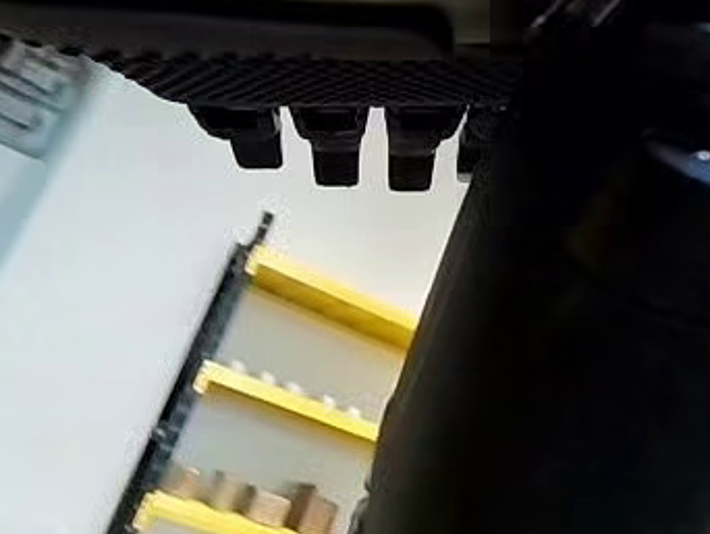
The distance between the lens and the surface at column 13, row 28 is 65 millimeters.
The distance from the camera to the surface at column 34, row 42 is 68 millimeters.
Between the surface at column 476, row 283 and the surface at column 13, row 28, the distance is 57 millimeters.
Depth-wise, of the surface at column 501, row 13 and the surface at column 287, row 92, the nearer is the surface at column 501, row 13.
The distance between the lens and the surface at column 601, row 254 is 65 millimeters.
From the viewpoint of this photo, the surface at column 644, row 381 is 68 millimeters away.
